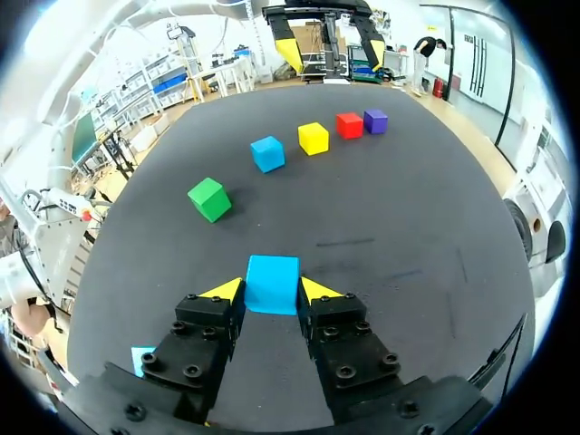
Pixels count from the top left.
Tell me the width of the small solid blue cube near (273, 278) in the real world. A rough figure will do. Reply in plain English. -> The small solid blue cube near (273, 278) measures 3 cm across.
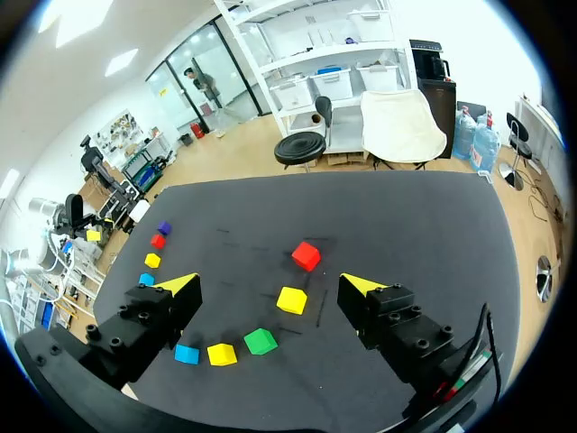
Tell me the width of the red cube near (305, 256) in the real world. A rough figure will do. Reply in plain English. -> The red cube near (305, 256) measures 4 cm across.
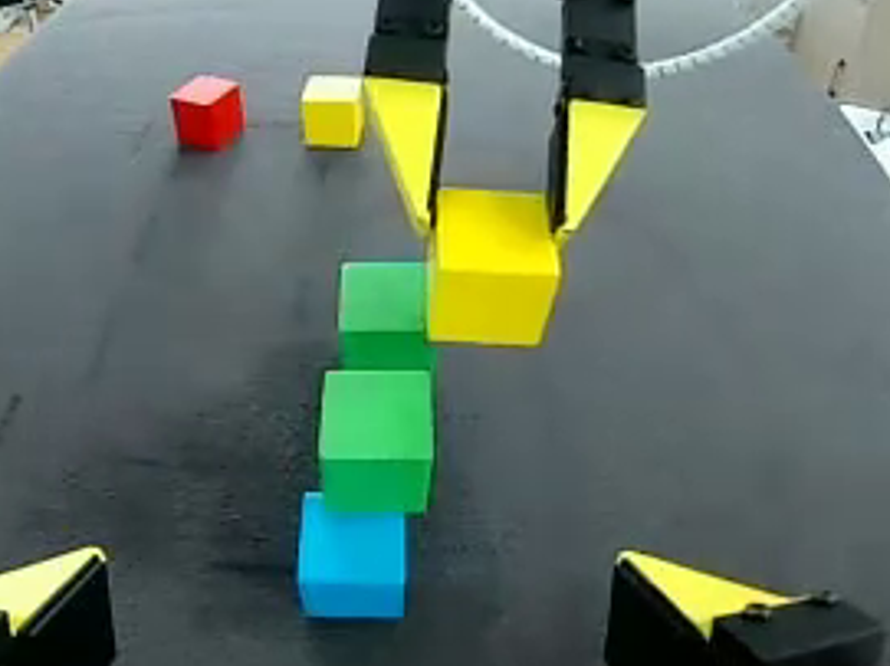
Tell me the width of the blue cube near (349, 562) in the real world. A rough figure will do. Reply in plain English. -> The blue cube near (349, 562) measures 3 cm across.
